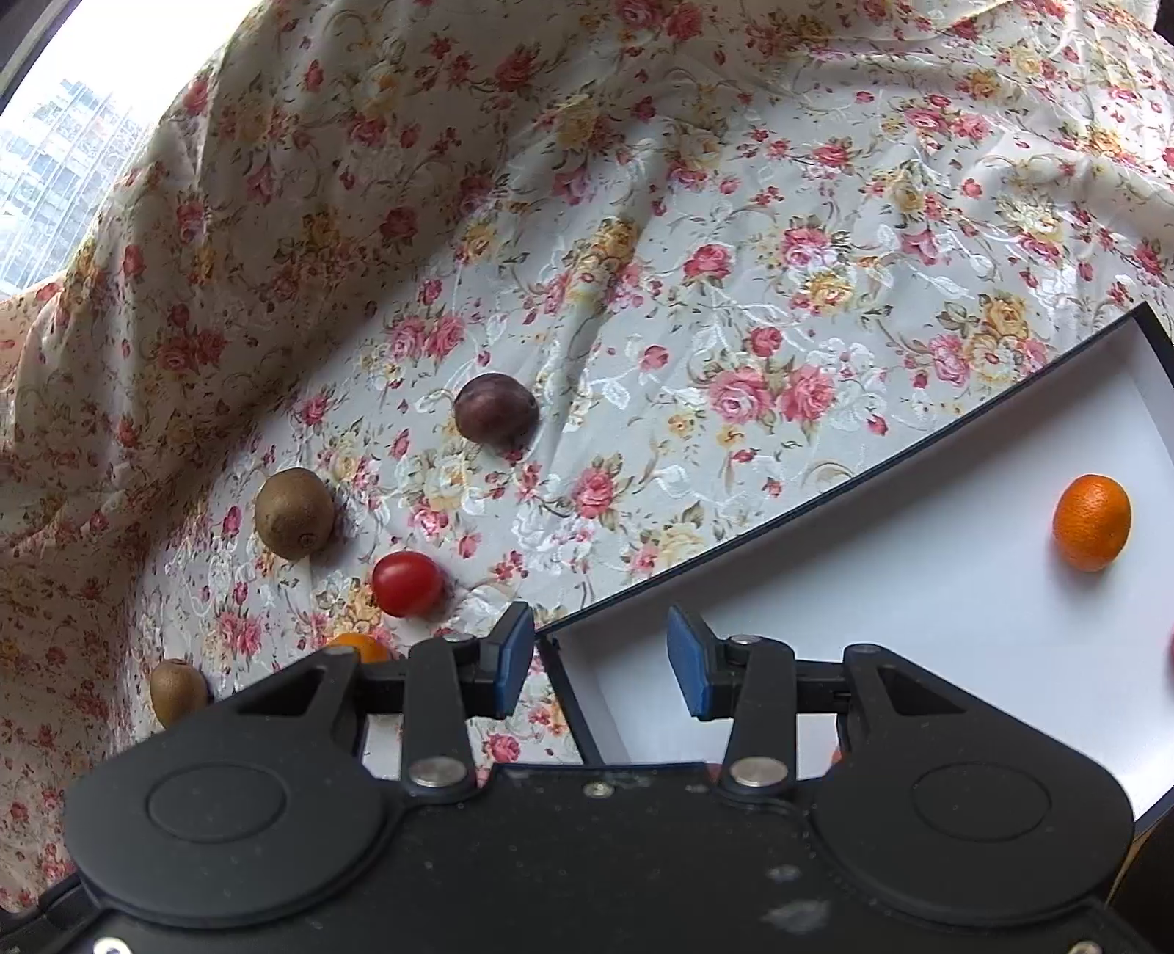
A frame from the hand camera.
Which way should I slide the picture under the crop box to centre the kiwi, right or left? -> right
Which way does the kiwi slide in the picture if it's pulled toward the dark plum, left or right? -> right
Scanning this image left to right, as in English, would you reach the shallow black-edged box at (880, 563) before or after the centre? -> after
